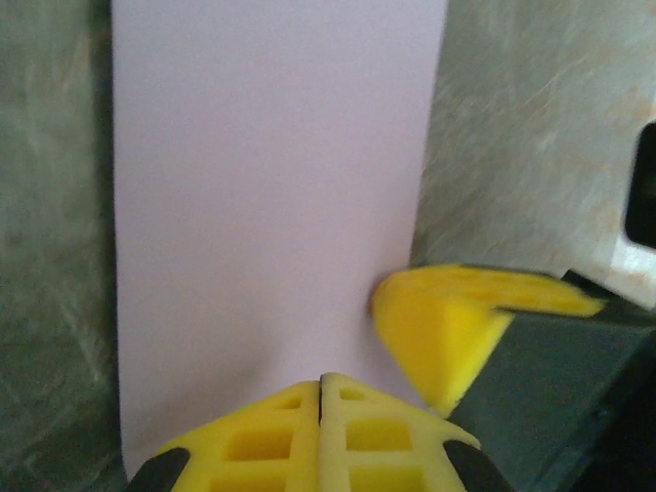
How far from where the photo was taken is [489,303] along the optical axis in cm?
11.0

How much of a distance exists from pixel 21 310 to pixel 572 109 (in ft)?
0.921

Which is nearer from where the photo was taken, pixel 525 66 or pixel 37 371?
pixel 37 371

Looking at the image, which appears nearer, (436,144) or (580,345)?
(580,345)

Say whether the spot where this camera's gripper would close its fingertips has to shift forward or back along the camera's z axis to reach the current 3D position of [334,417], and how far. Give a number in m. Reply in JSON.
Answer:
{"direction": "back", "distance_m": 0.024}

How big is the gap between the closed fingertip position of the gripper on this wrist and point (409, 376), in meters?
0.033

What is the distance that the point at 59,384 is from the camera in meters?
0.067

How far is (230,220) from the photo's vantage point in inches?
3.32

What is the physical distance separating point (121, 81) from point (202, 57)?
0.61 inches

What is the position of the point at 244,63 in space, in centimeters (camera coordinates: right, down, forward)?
(-1.5, -3.6, 7.8)

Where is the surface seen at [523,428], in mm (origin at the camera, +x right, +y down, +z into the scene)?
(57, 51, 113)

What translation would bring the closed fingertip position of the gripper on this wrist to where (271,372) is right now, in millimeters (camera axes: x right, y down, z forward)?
(-15, -2, 10)

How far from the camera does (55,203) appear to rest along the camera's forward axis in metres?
0.061

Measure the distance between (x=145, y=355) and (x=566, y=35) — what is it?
23.9cm

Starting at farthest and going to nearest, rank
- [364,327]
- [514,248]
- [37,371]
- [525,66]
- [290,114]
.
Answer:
[514,248]
[525,66]
[364,327]
[290,114]
[37,371]

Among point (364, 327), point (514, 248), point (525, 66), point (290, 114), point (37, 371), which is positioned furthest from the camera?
point (514, 248)

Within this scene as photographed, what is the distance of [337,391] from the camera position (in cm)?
8.1

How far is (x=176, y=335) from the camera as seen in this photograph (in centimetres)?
8.1

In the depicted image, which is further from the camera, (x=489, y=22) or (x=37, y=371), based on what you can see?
(x=489, y=22)

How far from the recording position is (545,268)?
11.05 inches

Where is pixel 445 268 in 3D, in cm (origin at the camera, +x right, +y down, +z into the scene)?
(4.4, 0.8, 14.4)

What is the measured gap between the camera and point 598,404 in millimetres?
113

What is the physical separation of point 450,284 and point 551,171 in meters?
0.161

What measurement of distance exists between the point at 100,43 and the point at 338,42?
53 mm

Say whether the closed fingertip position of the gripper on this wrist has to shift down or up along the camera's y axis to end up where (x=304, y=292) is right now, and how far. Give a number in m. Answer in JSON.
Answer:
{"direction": "up", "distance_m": 0.023}

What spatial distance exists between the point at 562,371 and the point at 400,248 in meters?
0.058

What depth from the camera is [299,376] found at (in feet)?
0.370
